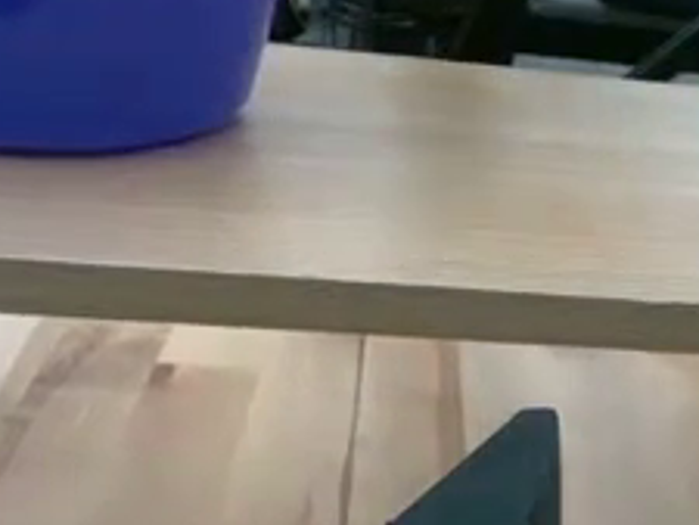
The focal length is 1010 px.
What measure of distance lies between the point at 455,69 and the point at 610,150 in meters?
0.09

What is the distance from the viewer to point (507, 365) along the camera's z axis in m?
0.46

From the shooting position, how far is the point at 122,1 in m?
0.24

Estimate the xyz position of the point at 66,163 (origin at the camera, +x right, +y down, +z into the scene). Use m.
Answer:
(-0.065, -0.024, 0.258)

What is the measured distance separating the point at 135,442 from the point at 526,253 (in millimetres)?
225

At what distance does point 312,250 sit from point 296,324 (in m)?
0.02

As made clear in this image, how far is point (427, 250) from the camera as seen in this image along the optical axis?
221 millimetres

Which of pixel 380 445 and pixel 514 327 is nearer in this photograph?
pixel 514 327

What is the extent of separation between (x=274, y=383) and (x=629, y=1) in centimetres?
59.9

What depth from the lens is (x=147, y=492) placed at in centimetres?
37.6

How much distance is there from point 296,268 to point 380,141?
0.280 feet

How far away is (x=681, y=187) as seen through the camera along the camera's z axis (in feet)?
0.88

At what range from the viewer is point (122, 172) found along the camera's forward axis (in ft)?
0.83

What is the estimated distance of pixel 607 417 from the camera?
425 millimetres

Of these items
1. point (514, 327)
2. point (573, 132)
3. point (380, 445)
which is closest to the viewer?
point (514, 327)

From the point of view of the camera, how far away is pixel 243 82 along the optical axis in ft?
0.93

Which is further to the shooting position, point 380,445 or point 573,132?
point 380,445

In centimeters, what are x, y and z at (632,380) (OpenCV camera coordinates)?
(13.1, 5.5, 45.3)

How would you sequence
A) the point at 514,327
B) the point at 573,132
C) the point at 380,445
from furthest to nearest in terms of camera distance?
the point at 380,445
the point at 573,132
the point at 514,327

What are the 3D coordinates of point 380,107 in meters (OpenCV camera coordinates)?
(0.011, -0.048, 0.313)

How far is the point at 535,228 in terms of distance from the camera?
23.5 cm

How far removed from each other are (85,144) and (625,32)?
0.71 m

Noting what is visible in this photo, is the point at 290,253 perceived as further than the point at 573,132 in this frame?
No
